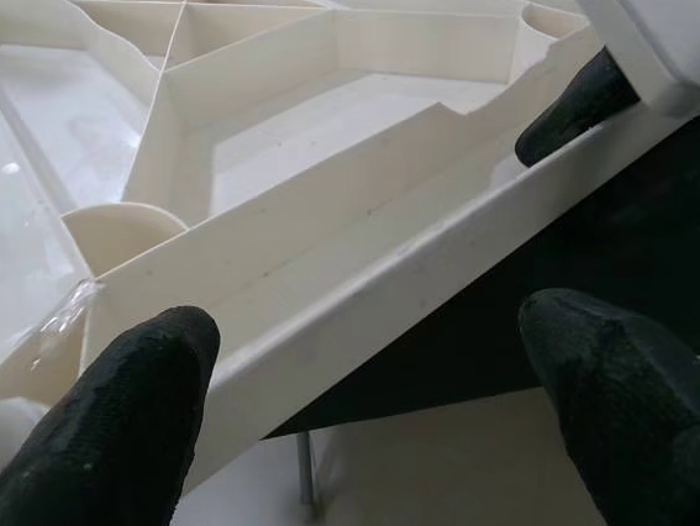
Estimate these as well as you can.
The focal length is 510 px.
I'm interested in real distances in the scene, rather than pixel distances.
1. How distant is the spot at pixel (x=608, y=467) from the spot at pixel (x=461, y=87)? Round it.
The spot at pixel (x=608, y=467) lies at a distance from the spot at pixel (x=461, y=87) of about 0.22 m.
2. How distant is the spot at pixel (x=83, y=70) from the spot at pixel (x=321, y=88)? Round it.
The spot at pixel (x=83, y=70) lies at a distance from the spot at pixel (x=321, y=88) of about 0.13 m.
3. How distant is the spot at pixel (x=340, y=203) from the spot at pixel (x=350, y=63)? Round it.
The spot at pixel (x=340, y=203) lies at a distance from the spot at pixel (x=350, y=63) of about 0.13 m.
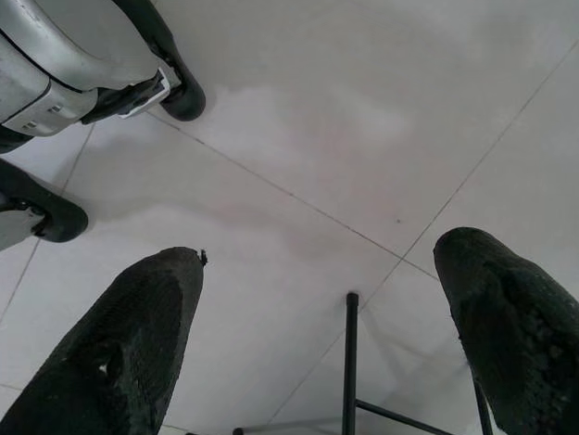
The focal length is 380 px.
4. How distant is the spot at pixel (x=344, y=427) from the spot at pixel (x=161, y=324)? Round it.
The spot at pixel (x=344, y=427) lies at a distance from the spot at pixel (x=161, y=324) of about 0.61 m.
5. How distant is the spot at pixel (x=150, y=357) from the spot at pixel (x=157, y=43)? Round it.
The spot at pixel (x=150, y=357) lies at a distance from the spot at pixel (x=157, y=43) of about 0.47 m.
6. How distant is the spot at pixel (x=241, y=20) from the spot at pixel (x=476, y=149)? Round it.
The spot at pixel (x=241, y=20) lies at a distance from the spot at pixel (x=476, y=149) of about 0.46 m.
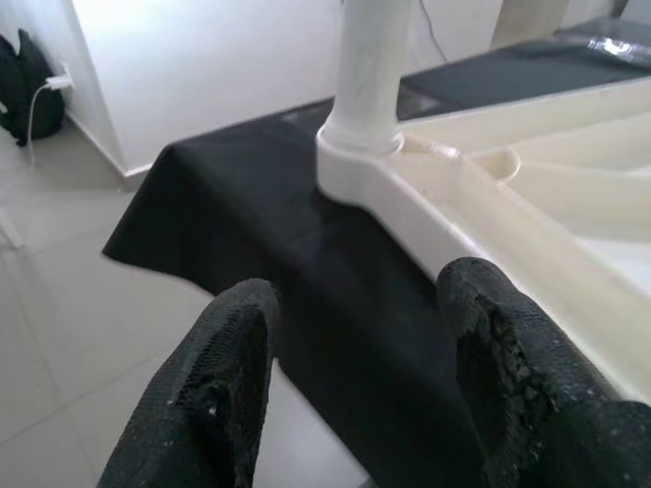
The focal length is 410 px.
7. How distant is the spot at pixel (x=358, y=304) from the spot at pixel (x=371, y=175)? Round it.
The spot at pixel (x=358, y=304) lies at a distance from the spot at pixel (x=371, y=175) of about 0.10 m.
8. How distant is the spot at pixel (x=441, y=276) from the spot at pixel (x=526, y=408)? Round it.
The spot at pixel (x=441, y=276) lies at a distance from the spot at pixel (x=526, y=408) of about 0.04 m.
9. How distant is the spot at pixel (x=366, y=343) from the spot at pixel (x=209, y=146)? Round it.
The spot at pixel (x=366, y=343) lies at a distance from the spot at pixel (x=209, y=146) of about 0.24 m.
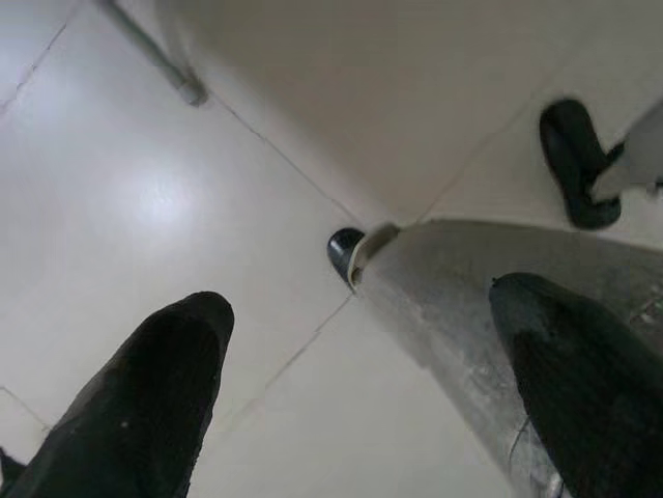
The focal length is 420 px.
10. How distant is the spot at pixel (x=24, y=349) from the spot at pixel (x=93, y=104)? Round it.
The spot at pixel (x=24, y=349) lies at a distance from the spot at pixel (x=93, y=104) of about 0.39 m.
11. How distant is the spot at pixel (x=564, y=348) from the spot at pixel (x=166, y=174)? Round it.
The spot at pixel (x=564, y=348) lies at a distance from the spot at pixel (x=166, y=174) of about 0.63 m.
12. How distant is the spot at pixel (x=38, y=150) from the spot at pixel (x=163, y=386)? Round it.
The spot at pixel (x=38, y=150) lies at a distance from the spot at pixel (x=163, y=386) of about 0.71 m.
